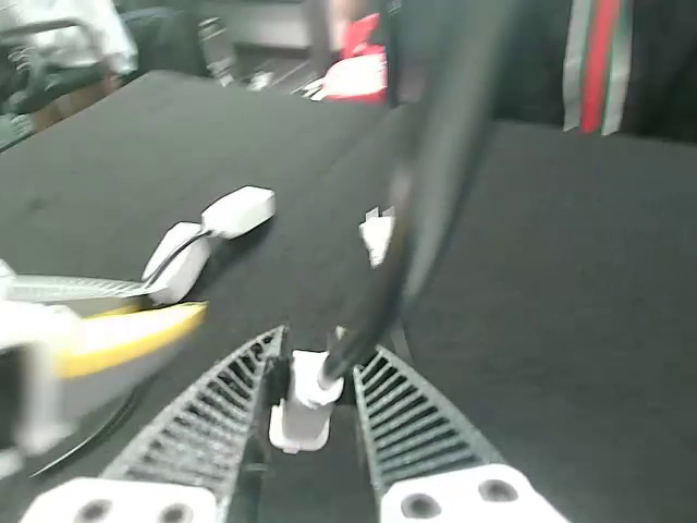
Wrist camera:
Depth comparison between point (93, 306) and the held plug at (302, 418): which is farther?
Looks like point (93, 306).

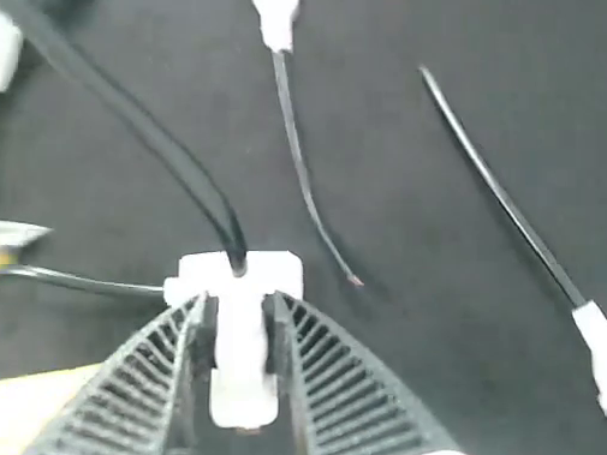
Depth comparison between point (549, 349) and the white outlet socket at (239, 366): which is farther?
Looks like point (549, 349).

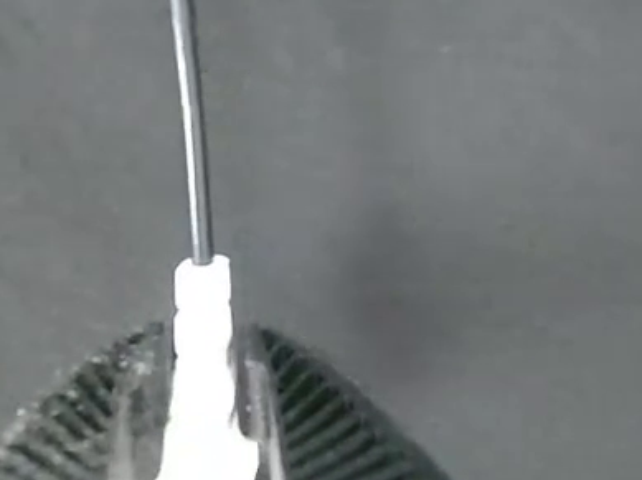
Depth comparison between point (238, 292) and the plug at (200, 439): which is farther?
Looks like point (238, 292).

